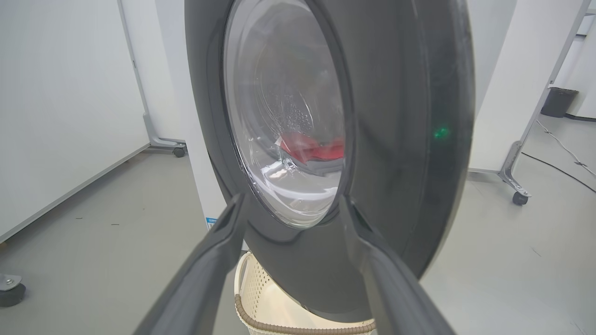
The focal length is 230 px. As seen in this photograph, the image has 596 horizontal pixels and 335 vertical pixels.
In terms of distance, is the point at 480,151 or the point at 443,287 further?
the point at 480,151

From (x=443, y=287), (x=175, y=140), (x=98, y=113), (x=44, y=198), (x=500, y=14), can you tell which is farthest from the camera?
(x=175, y=140)

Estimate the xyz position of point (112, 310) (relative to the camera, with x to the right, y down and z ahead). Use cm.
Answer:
(-45.0, 31.8, 53.3)

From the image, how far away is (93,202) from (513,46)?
175.0cm

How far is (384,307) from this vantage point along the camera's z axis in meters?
0.061

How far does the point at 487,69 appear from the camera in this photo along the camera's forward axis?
0.357 m

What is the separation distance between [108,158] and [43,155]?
0.872 ft

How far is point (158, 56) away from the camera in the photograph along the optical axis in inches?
41.20

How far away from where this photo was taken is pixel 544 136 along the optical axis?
1806 mm

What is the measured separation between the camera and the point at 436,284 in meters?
0.614

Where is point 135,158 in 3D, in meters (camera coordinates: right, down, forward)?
(-0.929, -0.121, 1.287)

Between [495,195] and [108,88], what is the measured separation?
181.1 centimetres

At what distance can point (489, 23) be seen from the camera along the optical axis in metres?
0.328

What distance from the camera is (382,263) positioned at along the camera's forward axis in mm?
70

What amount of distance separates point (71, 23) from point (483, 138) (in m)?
1.720

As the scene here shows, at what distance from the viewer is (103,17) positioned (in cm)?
88.0

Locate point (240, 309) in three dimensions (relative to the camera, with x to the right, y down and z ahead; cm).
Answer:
(-9.6, 21.9, 37.9)

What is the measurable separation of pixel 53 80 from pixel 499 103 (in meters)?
1.707

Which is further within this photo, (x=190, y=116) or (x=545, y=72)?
(x=545, y=72)

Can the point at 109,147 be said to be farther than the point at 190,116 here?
Yes

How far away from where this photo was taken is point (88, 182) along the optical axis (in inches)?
37.43

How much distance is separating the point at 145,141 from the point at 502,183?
1.899 metres

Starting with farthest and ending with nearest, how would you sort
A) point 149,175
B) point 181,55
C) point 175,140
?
point 175,140
point 149,175
point 181,55
